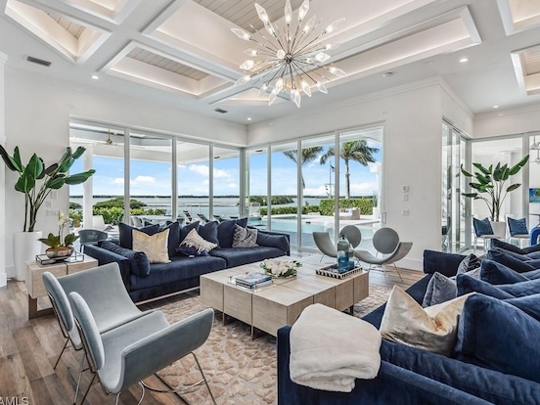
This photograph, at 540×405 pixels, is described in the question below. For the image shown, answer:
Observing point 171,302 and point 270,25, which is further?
point 171,302

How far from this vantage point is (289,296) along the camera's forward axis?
2.69 metres

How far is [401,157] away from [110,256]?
5023 millimetres

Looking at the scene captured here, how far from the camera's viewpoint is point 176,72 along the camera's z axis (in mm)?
5776

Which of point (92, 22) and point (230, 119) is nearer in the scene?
point (92, 22)

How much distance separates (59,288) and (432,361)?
80.2 inches

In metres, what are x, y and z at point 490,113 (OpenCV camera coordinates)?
(5.31, -2.13, 7.02)

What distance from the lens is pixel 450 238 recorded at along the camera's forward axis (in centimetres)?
622

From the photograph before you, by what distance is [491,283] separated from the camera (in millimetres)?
1671

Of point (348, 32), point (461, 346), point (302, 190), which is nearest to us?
point (461, 346)

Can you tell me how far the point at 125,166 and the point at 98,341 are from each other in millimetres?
5372

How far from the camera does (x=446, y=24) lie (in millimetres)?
4035

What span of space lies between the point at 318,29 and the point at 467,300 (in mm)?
4010

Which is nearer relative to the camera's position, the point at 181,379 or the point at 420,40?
the point at 181,379

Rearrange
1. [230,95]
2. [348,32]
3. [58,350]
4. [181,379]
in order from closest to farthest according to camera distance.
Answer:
[181,379], [58,350], [348,32], [230,95]

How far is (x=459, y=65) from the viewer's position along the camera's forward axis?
14.9 ft

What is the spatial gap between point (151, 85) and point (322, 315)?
18.0 feet

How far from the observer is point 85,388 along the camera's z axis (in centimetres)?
210

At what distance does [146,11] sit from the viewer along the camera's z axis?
3.27 metres

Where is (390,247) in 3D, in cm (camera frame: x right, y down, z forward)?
(209, 79, 504)

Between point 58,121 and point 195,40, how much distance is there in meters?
3.00

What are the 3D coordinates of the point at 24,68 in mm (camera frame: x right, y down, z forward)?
(-3889, -2119, 4769)

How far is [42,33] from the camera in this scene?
12.7 feet
